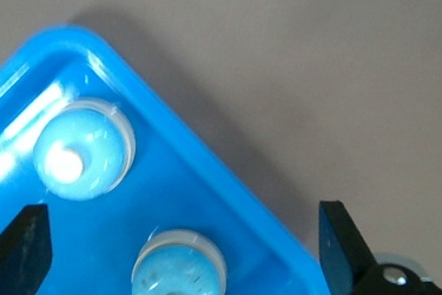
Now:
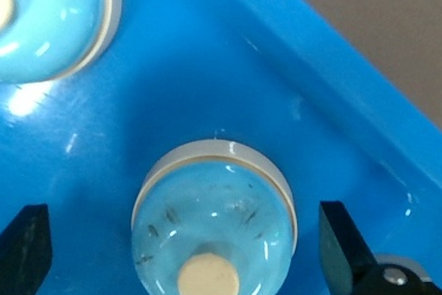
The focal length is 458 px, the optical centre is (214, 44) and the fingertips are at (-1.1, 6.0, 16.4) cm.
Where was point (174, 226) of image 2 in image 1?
[155, 281]
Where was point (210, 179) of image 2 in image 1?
[177, 256]
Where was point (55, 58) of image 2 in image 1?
[101, 188]
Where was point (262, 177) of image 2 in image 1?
[205, 256]
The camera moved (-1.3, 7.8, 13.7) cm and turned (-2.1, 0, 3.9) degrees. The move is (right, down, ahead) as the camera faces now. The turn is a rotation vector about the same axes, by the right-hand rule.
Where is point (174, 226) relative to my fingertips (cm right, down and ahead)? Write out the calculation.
Match in image 1: (155, 281)
Lens distortion: small
Corrected for the turn = (155, 281) rotated by (2.1, 0, -3.9) degrees = (171, 263)
Disparity in y = 263 - 226 = 37 px
Pixels from centre = 263 - 44 = 219 px
Depth = (focal length × move down - pixels from centre × move ahead) / disparity = (458 × 7.8 - 219 × 13.7) / 37 = (3572.4 - 3000.3) / 37 = 572.1 / 37 = 15.5 cm
Right of the camera = (x - centre x) × depth / focal length = (174 - 214) × 15.5 / 458 = -1.4 cm
Down from the camera = (y - centre y) × depth / focal length = (226 - 44) × 15.5 / 458 = 6.2 cm
From the fingertips = (right, down, depth) - fingertips = (-1.4, 6.2, 15.5) - (-1.1, 6.0, 16.4) = (-0.3, 0.2, -0.9) cm
Between the fingers? yes
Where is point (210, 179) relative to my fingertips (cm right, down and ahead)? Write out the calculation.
Match in image 1: (177, 256)
Lens distortion: small
Corrected for the turn = (177, 256) rotated by (2.1, 0, -3.9) degrees = (191, 238)
Disparity in y = 238 - 179 = 59 px
Pixels from centre = 238 - 44 = 194 px
Depth = (focal length × move down - pixels from centre × move ahead) / disparity = (458 × 7.8 - 194 × 13.7) / 59 = (3572.4 - 2657.8) / 59 = 914.6 / 59 = 15.5 cm
Right of the camera = (x - centre x) × depth / focal length = (210 - 214) × 15.5 / 458 = -0.1 cm
Down from the camera = (y - centre y) × depth / focal length = (179 - 44) × 15.5 / 458 = 4.6 cm
From the fingertips = (right, down, depth) - fingertips = (-0.1, 4.6, 15.5) - (-1.1, 6.0, 16.4) = (1.0, -1.4, -0.9) cm
Between the fingers? maybe
